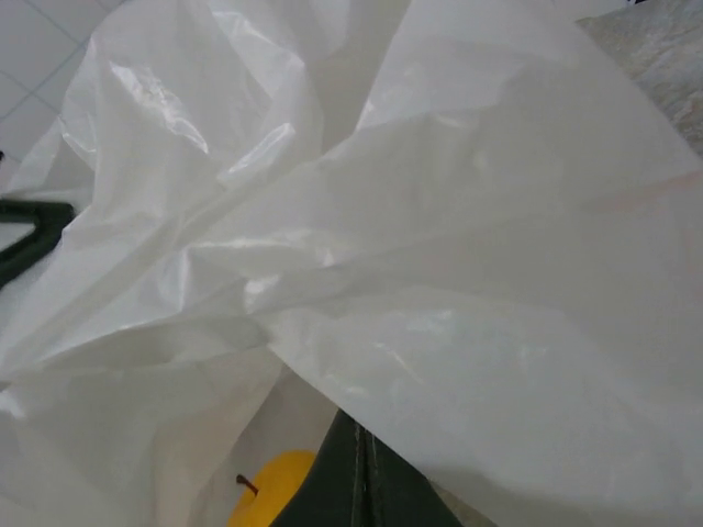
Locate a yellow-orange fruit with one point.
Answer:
(268, 496)

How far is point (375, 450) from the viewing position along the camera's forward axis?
0.07 meters

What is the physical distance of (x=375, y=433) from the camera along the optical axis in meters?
0.07

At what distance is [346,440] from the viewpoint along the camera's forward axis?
7.2cm

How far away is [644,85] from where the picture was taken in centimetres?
33.6

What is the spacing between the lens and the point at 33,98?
54.3cm

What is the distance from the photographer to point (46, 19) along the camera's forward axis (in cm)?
54.8

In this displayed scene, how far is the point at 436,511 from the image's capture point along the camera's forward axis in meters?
0.05

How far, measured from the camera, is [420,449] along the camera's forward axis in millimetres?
116
